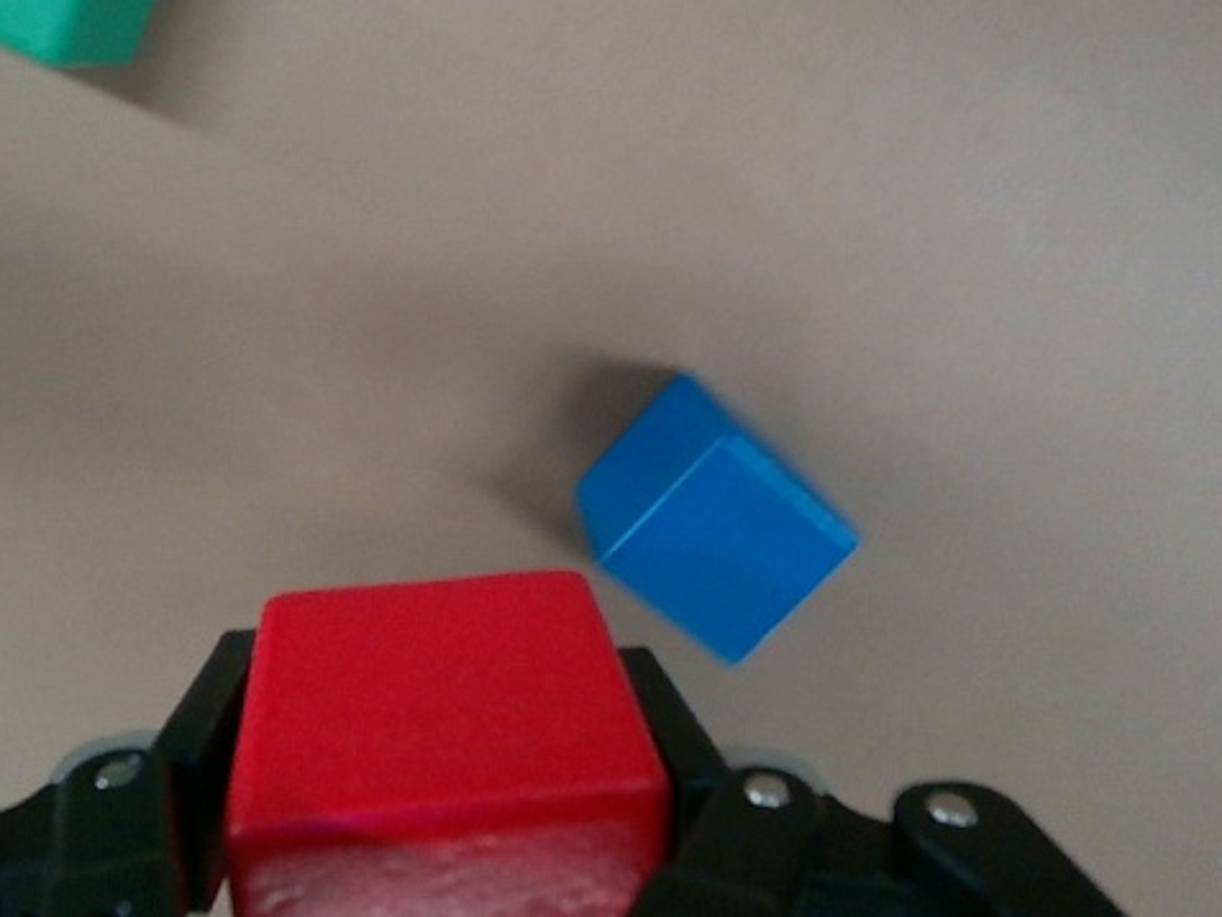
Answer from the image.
Q: how wide is the blue block at x=705, y=523, more than 15 centimetres?
A) Yes
B) No
A: B
Q: How far is the blue block at x=705, y=523 from where the picture was taken?
A) 25 centimetres
B) 75 centimetres
C) 43 centimetres
A: A
